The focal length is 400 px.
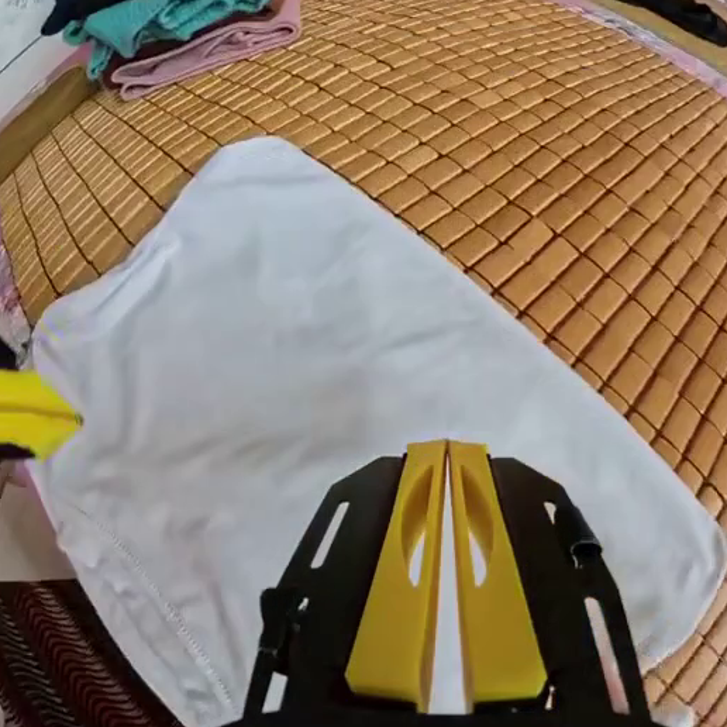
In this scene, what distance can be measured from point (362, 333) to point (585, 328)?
0.492 ft

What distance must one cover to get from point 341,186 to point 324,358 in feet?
0.495

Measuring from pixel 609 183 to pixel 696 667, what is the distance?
388 mm

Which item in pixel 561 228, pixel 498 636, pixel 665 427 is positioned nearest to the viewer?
pixel 498 636

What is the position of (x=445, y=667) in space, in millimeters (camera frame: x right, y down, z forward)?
(40, 166, 173)

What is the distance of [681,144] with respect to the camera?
1.033ft

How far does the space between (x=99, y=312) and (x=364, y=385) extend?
232 mm

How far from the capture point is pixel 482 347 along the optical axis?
24.6cm

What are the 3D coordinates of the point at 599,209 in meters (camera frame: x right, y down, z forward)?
(0.187, -0.137, 0.284)

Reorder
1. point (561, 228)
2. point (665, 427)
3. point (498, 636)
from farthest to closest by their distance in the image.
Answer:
point (561, 228) → point (665, 427) → point (498, 636)

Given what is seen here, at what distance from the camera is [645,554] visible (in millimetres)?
176

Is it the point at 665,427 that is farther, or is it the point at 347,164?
the point at 347,164

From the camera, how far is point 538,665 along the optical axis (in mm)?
47

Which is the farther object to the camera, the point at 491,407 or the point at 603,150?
the point at 603,150

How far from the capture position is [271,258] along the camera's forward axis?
291mm

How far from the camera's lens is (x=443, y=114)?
0.346m

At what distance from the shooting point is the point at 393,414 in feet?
0.772

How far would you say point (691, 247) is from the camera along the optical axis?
26.2cm

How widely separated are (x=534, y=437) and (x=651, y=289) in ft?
0.521

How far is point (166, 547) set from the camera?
22.5 centimetres

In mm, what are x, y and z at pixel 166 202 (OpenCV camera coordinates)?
(-182, -151, 339)

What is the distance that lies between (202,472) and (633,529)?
27.0 cm

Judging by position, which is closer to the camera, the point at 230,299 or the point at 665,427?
the point at 665,427
